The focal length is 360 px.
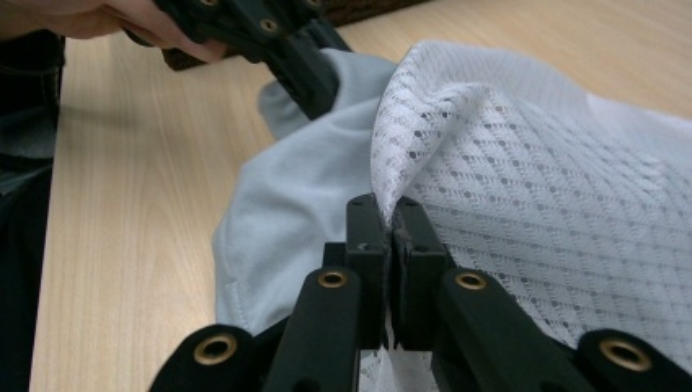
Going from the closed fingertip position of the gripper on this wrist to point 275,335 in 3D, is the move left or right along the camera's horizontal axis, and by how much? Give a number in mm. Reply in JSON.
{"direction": "left", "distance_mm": 22}

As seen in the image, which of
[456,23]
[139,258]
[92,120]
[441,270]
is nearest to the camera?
[441,270]

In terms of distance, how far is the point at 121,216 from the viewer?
0.768 feet

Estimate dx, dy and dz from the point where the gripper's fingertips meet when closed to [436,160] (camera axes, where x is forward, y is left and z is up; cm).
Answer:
(3.0, -2.8, 2.1)

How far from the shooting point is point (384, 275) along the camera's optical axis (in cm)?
7.8

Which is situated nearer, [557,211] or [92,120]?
[557,211]

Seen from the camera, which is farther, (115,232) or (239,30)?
(115,232)

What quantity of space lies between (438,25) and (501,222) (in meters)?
0.268

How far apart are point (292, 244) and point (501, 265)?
0.089 metres

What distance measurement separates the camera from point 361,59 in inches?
5.46

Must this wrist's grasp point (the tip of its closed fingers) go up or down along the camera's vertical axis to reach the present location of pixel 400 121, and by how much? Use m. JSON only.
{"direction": "up", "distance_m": 0.032}

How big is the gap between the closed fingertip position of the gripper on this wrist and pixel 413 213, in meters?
0.020

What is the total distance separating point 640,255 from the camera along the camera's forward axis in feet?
0.532

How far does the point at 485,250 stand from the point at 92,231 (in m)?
0.237

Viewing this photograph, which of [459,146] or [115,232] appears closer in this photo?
[459,146]

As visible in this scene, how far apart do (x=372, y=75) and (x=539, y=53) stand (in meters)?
0.243

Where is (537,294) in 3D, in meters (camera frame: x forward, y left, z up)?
(0.156, -0.085, -0.044)

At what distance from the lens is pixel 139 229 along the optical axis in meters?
0.226

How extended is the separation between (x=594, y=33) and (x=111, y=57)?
0.463 m

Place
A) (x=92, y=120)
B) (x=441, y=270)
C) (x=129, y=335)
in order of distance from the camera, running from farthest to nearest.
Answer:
(x=92, y=120), (x=129, y=335), (x=441, y=270)

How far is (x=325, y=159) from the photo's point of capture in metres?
0.138

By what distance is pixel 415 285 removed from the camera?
2.92 inches

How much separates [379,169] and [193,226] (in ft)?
0.516

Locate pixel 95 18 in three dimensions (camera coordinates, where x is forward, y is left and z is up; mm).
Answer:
(179, 127, 90)

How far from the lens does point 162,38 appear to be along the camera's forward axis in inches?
6.83

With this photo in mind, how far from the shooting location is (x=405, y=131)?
0.122 m

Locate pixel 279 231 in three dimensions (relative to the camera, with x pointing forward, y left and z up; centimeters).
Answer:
(14.2, 2.6, -1.4)
